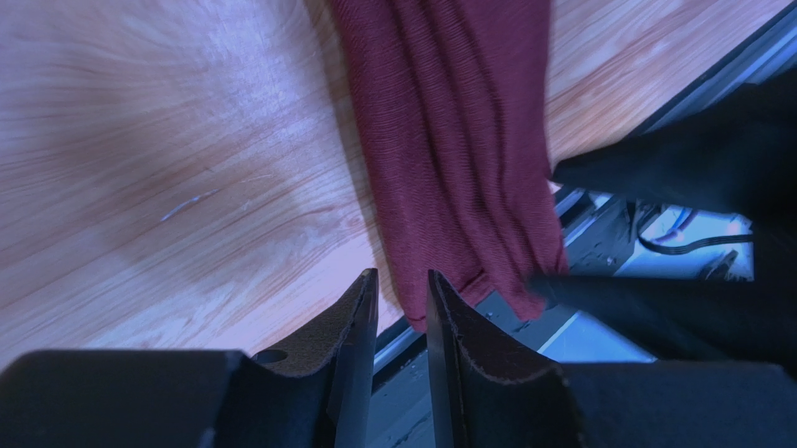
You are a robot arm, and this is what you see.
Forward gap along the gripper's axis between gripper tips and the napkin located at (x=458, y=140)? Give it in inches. ~2.2 in
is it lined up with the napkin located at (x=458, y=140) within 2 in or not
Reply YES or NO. YES
